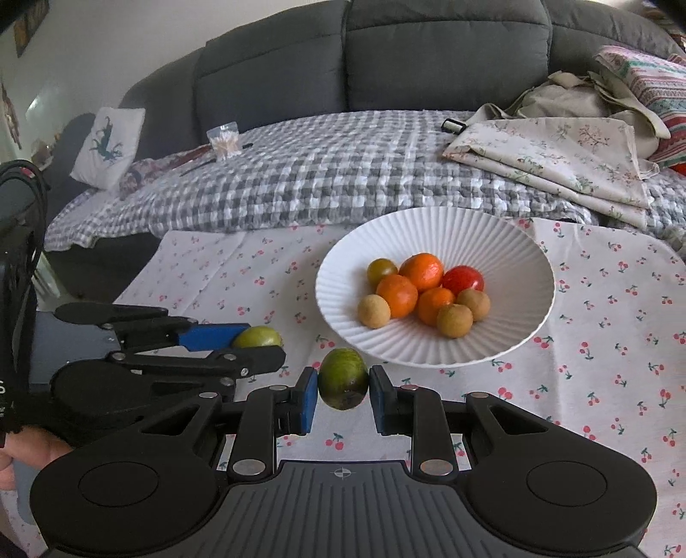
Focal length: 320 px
What depth does the camera see the white ribbed plate at column 506, row 240 at? Give it in cm. Answer: Roughly 29.1 cm from the viewpoint.
Given the cherry-print cloth at column 600, row 343 and the darker green fruit at column 343, row 385, return the one farther from the camera. Answer: It would be the cherry-print cloth.
I need to know which is nearer the camera, the spot at pixel column 163, row 301 or the spot at pixel column 350, row 277. Answer: Closer: the spot at pixel column 350, row 277
what depth is the spot at pixel column 453, row 271 at
Give it in cm. Answer: I'd estimate 27.2 cm.
